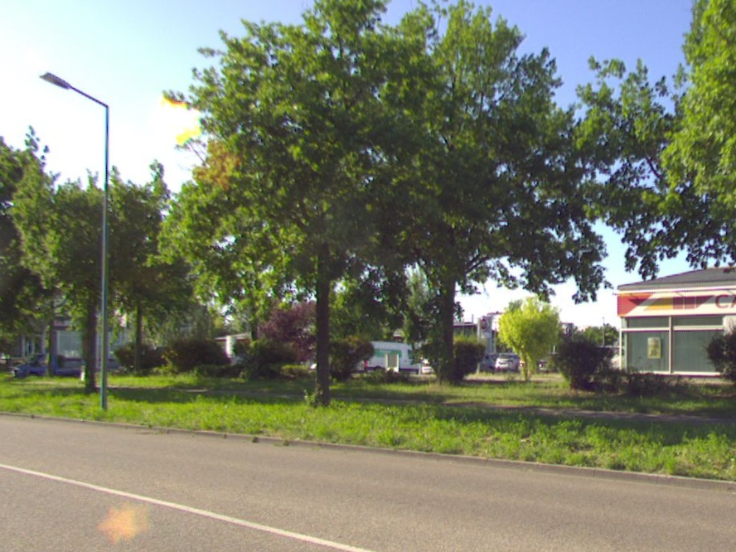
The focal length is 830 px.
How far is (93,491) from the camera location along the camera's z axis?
1027cm

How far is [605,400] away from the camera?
22571 mm

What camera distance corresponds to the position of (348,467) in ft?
41.2

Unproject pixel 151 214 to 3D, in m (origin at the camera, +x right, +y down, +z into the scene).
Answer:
(-7.11, -1.98, 30.20)

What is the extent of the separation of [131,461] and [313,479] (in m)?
3.83

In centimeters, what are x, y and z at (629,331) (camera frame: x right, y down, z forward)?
(1161, 237, 3535)

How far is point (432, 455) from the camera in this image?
13464mm

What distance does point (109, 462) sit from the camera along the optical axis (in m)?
13.6

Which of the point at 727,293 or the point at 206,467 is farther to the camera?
the point at 727,293

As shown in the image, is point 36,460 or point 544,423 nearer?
point 36,460

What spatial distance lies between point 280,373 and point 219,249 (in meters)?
18.0

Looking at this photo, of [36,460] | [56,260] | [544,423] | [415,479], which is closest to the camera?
[415,479]

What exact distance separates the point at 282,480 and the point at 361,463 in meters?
2.21

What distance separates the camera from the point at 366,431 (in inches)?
621

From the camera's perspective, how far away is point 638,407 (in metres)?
20.2

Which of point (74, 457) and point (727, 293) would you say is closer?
point (74, 457)

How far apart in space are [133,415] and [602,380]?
1339 cm

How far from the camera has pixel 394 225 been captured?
57.3 feet

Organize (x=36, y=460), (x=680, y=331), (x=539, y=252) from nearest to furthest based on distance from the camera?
(x=36, y=460)
(x=539, y=252)
(x=680, y=331)

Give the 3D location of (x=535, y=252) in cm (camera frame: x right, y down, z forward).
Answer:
(503, -72, 2451)

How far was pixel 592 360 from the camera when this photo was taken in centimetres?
2496

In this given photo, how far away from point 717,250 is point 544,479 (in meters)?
12.4

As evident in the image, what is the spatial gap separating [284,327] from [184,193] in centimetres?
4405
